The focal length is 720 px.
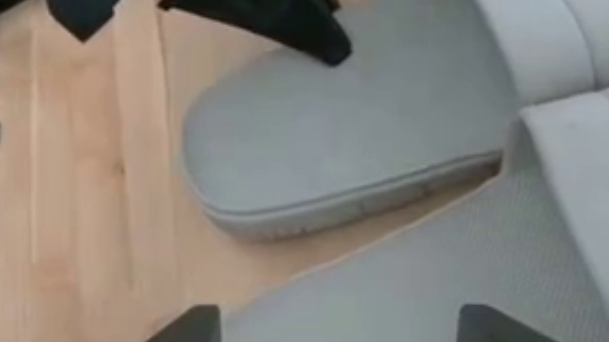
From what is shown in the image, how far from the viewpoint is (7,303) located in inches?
21.54

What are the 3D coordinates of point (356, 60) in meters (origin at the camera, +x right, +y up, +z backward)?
(0.021, 0.045, -0.297)

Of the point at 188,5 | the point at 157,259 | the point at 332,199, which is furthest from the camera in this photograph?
the point at 157,259

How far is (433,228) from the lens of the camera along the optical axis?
0.799 ft

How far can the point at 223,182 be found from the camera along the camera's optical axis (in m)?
0.283

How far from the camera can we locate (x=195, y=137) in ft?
0.993

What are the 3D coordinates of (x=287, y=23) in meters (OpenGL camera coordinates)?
(-0.007, 0.059, -0.291)

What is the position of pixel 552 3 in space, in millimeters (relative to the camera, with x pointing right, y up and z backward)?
(76, 51, -225)

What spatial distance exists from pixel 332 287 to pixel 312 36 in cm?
10.7

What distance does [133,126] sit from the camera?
1.921 ft

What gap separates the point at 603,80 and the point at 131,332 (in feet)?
1.207

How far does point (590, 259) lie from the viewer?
17.8 cm

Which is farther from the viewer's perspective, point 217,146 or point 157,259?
point 157,259

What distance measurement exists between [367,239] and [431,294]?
0.051m

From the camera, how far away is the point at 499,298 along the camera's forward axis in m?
0.224

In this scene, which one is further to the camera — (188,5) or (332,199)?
(188,5)

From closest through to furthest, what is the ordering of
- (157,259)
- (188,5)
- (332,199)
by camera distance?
(332,199) → (188,5) → (157,259)

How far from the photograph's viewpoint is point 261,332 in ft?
0.806

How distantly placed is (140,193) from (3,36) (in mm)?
305

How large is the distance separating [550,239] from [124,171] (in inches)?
15.96

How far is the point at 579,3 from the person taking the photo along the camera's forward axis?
222 millimetres

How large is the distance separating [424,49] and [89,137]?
1.286 feet

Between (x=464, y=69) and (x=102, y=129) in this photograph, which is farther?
(x=102, y=129)
